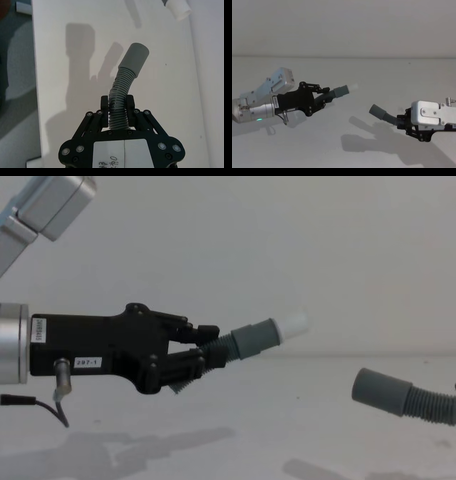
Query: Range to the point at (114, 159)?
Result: 9.5 cm
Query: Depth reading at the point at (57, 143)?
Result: 18.3 cm
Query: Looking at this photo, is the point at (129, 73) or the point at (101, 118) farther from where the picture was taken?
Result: the point at (129, 73)
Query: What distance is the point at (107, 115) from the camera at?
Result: 14.9 cm
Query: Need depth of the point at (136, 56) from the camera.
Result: 16.9 cm
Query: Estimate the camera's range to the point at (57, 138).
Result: 18.4 cm
